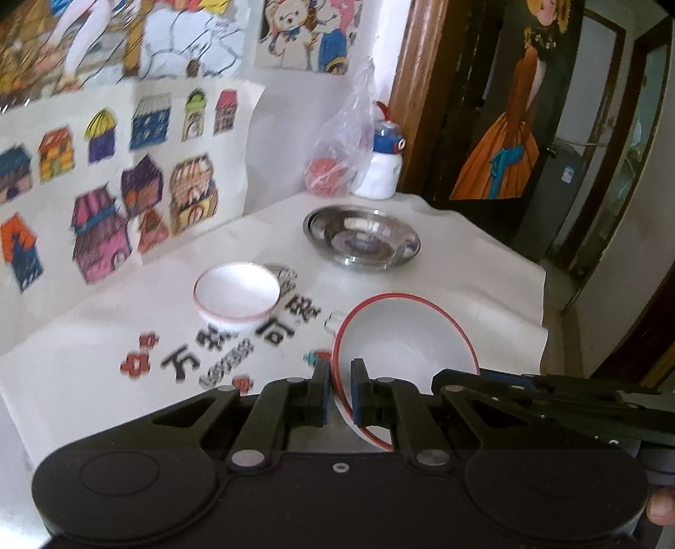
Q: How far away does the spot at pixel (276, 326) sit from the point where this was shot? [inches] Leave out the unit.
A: 12.7
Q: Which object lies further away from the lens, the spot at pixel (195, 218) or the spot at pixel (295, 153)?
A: spot at pixel (295, 153)
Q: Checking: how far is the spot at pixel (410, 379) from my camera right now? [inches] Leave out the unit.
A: 6.8
